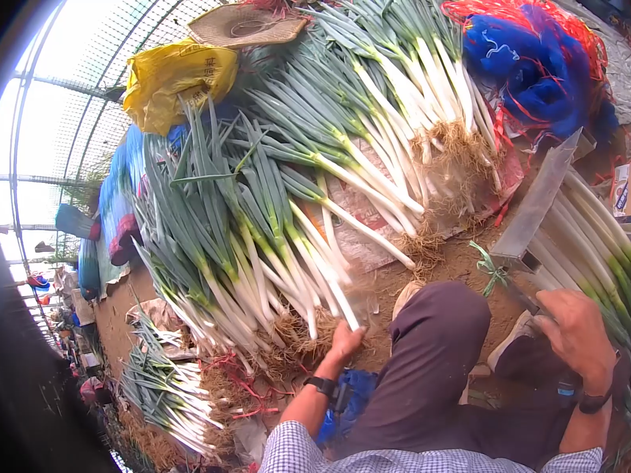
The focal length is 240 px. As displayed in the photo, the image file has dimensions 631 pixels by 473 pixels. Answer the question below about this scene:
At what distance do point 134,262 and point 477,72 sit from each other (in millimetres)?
2087

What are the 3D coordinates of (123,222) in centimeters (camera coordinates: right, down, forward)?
(-115.6, -9.3, 111.2)

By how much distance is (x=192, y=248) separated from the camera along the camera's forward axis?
25.84 inches

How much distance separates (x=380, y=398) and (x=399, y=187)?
533mm

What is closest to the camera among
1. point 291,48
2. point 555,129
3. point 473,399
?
point 555,129

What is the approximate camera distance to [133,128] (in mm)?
1083

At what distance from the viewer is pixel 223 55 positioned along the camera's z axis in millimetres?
655

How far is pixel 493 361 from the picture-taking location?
49.6 cm

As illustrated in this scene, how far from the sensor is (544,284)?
0.311 meters

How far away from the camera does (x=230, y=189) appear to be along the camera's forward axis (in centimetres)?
72.6

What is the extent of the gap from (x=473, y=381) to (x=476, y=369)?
2.22 inches

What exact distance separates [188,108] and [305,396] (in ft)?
2.922

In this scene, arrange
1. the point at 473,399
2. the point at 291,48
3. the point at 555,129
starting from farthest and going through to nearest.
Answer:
the point at 291,48 → the point at 473,399 → the point at 555,129

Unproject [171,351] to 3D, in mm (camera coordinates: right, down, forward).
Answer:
(-788, 592, 1025)

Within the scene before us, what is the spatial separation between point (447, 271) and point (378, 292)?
0.695 feet

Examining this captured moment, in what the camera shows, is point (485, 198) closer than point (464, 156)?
No

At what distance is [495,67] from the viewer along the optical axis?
1.465 feet

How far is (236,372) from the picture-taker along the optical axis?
94.1 centimetres

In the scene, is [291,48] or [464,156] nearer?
[464,156]

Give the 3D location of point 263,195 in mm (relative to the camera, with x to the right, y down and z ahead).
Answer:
(-167, -128, 750)

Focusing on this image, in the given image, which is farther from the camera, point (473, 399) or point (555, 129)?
point (473, 399)

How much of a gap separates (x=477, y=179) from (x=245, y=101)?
921mm

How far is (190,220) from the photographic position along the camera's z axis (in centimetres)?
67.5
